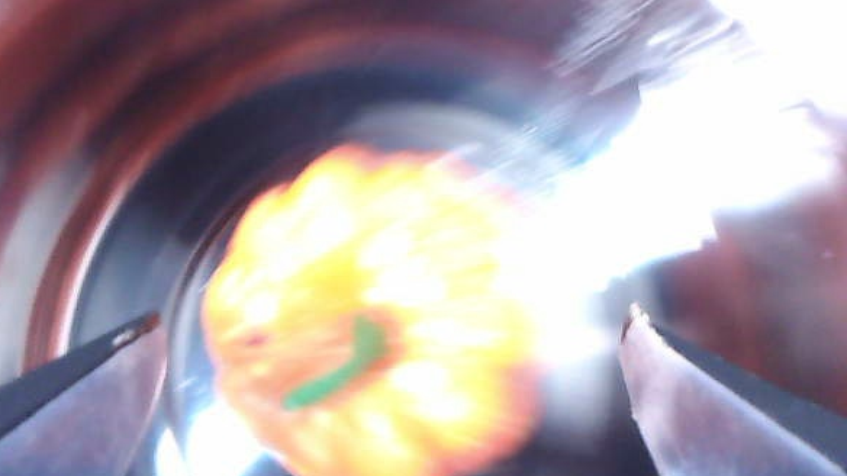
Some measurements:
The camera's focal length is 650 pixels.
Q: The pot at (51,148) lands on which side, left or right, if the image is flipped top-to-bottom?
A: Left.
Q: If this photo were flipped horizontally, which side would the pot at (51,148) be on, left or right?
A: Right.
